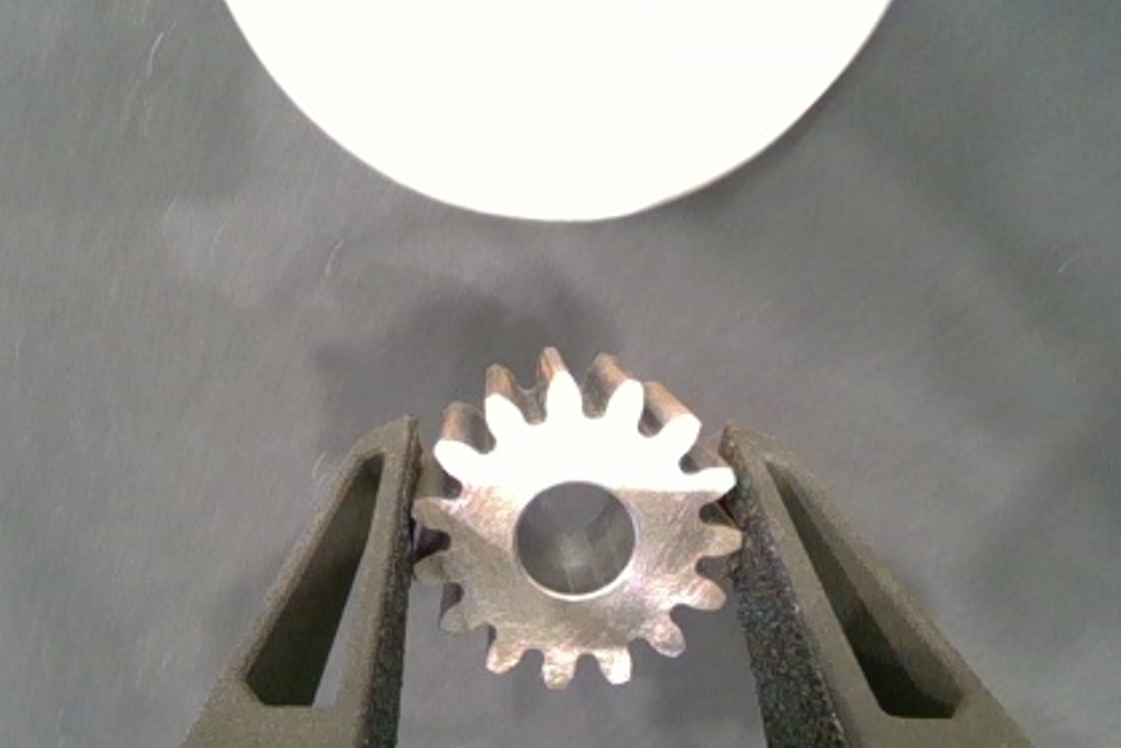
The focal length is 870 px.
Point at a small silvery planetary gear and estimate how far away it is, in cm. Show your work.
Location: (604, 573)
Endpoints: (450, 409), (672, 617)
Apparent size = √((672 − 450)² + (617 − 409)²) = 304 px
Actual size ≈ 3.8 cm
Depth = focal length × actual size ÷ apparent size = 870 × 3.8 ÷ 304 = 10.9 cm
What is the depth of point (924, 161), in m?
0.183
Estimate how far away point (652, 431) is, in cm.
10.5
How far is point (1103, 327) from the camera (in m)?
0.192
